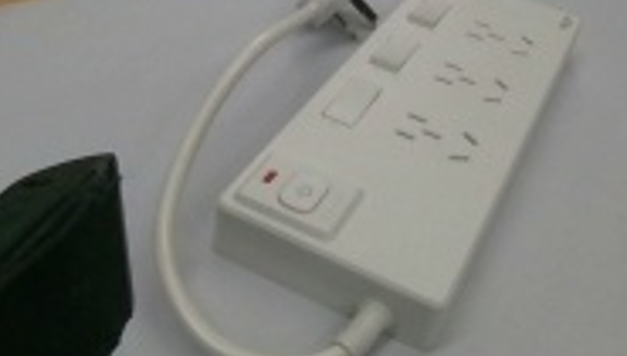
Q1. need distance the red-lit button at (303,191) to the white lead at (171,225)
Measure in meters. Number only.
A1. 0.046

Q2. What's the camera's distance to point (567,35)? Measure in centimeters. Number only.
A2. 36.0

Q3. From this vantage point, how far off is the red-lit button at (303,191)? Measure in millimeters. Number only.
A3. 259

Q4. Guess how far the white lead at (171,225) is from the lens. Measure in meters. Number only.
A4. 0.254

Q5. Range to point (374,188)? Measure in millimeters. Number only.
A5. 267

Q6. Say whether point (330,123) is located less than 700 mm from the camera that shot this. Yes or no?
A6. yes

